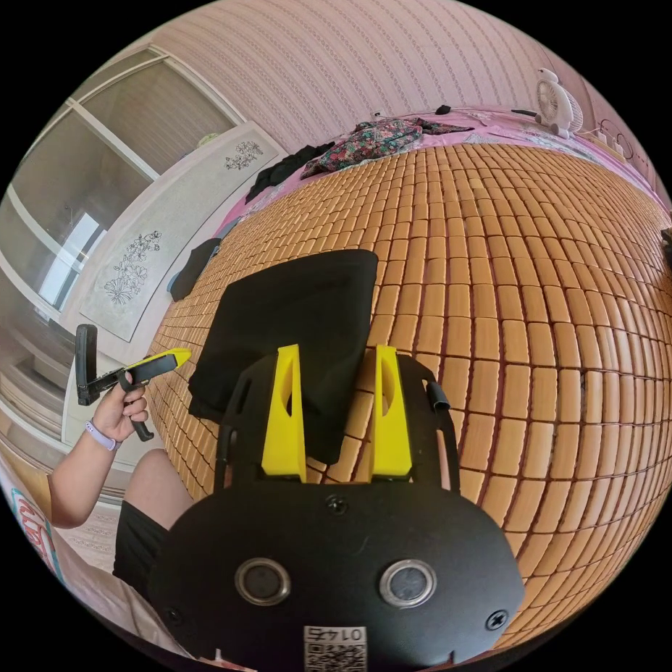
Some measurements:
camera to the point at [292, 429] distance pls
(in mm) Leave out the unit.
69
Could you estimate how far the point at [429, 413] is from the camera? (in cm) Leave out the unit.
7.3
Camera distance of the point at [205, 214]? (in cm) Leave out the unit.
89.5
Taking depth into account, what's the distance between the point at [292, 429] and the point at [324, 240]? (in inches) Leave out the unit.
12.6
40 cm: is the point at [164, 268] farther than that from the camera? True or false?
True
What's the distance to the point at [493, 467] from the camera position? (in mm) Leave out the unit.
95
